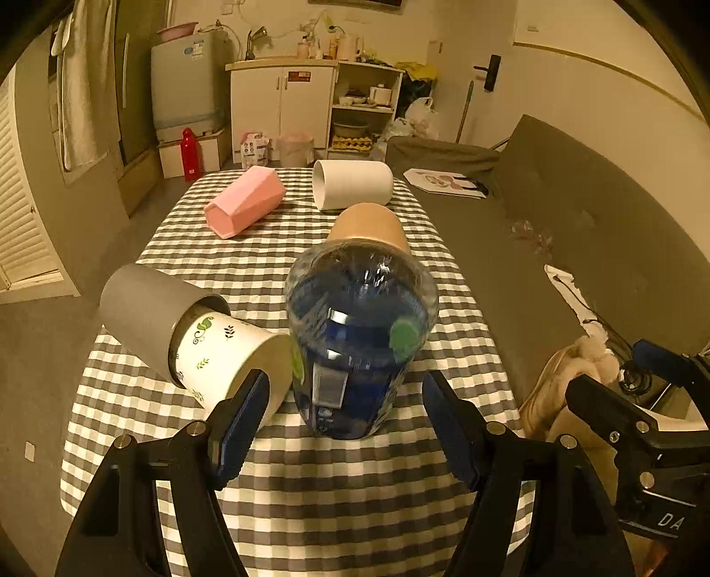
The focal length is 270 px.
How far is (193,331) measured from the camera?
14.4 cm

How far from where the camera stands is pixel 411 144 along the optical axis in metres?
1.00

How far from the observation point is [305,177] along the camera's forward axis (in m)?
0.44

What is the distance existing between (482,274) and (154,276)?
696 millimetres

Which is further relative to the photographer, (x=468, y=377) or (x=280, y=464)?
(x=468, y=377)

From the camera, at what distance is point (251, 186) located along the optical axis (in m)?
0.29

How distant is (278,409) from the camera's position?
0.588 ft

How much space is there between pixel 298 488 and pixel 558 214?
1.08 metres

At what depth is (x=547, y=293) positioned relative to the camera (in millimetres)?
631

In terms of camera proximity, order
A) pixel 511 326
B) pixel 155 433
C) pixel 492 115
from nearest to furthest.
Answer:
pixel 155 433, pixel 511 326, pixel 492 115

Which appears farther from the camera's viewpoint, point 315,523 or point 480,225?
point 480,225

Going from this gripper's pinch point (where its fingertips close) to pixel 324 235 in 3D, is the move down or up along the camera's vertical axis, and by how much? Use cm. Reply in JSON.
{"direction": "up", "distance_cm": 11.8}

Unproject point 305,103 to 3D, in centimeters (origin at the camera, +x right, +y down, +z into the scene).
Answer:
(-27.3, -137.3, 149.3)

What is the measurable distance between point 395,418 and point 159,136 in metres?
2.16

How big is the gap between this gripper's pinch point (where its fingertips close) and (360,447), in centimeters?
7.2

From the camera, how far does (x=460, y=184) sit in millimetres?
1022

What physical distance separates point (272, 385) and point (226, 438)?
0.09m

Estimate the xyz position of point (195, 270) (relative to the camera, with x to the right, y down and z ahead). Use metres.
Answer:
(-0.159, -0.035, 0.259)

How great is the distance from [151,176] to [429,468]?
7.012ft

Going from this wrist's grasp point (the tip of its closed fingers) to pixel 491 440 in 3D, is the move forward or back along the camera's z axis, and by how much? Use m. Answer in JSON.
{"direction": "back", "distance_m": 0.064}

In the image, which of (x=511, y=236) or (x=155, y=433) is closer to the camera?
(x=155, y=433)

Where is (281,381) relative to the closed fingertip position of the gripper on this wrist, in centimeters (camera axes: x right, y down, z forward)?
(-4.1, 1.6, 4.0)

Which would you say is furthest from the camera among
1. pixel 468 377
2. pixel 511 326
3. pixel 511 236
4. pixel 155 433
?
pixel 511 236

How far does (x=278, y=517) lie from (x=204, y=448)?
0.348 feet

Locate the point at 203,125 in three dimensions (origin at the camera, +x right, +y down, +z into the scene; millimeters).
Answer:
(-958, -1205, 1379)

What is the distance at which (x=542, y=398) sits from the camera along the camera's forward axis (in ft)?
1.21

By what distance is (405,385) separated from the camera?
0.659ft
